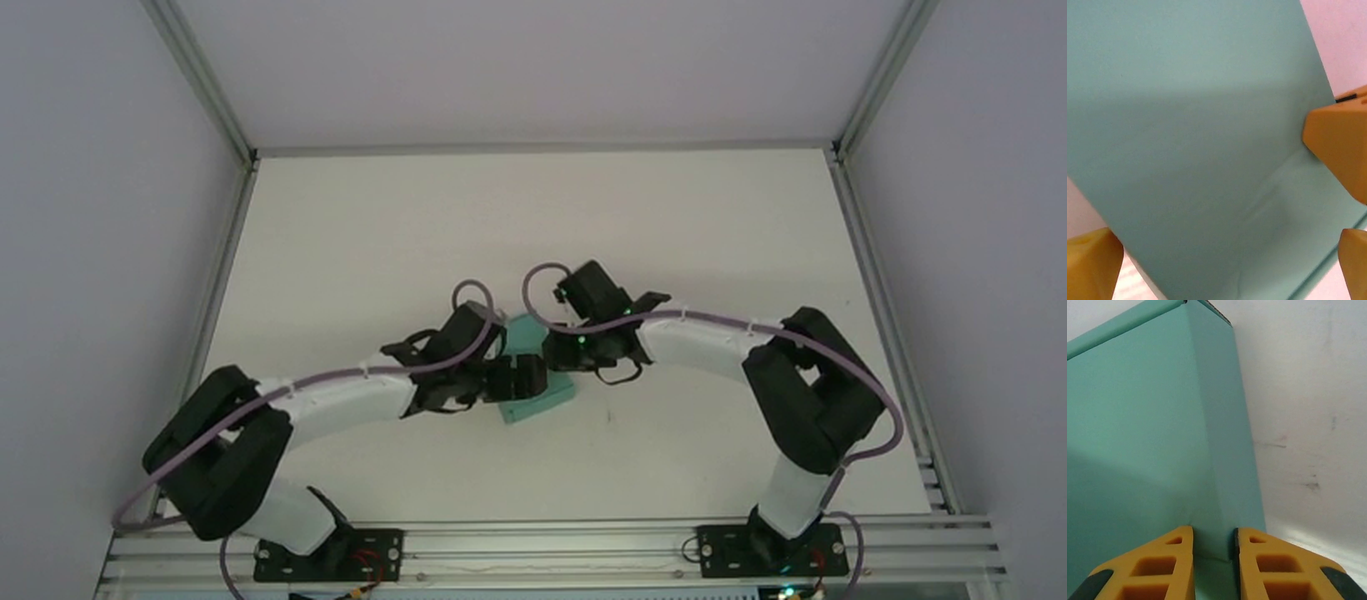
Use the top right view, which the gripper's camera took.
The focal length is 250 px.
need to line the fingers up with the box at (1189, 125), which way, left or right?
Left for the box at (1189, 125).

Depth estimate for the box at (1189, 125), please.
83 millimetres.

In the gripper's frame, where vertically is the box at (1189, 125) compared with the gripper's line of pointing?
That's 43 millimetres up, gripper frame.

